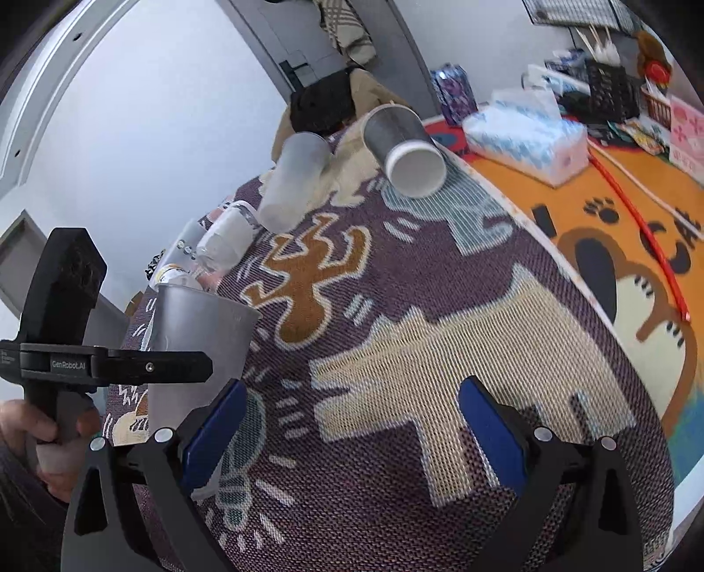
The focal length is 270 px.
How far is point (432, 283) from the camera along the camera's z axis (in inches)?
7.80

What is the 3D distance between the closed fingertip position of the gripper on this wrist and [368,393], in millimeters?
44

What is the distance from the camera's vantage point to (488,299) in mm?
166

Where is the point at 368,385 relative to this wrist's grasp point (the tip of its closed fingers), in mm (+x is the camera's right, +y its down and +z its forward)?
(9, 18, 41)

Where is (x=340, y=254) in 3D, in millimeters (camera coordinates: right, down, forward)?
(-12, -48, 271)

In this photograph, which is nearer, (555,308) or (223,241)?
(555,308)

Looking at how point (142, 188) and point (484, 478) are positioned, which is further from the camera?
point (142, 188)

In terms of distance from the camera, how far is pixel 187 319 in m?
0.149

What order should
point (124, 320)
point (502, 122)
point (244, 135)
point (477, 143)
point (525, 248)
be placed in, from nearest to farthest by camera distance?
point (525, 248) → point (502, 122) → point (477, 143) → point (244, 135) → point (124, 320)

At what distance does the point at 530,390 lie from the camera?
4.73 inches

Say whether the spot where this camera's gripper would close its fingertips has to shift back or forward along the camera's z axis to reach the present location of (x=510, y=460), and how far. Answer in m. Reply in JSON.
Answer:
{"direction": "back", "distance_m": 0.067}

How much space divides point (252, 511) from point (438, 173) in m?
0.344

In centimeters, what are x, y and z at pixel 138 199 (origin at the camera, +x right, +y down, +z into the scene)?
(-164.6, -78.5, 148.6)

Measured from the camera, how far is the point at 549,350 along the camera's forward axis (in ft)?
0.412

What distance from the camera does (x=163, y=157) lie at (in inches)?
52.55

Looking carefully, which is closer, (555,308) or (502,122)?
(555,308)

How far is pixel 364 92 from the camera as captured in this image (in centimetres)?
65.1

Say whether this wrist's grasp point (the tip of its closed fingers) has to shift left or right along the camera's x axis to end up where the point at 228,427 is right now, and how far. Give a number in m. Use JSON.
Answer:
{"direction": "left", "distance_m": 0.050}

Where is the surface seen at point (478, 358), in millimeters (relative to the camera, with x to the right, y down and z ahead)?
(76, 34, 147)

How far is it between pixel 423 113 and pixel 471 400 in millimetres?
1902

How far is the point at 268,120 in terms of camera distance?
4.454 feet

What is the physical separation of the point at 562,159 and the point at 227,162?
186.8 cm

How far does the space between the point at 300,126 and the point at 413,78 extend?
1.020 m

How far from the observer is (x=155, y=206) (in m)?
1.573

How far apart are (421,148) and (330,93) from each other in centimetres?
77.2

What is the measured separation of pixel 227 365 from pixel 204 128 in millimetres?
1839

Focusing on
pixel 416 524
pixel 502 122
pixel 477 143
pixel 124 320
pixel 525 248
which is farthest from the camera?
pixel 124 320
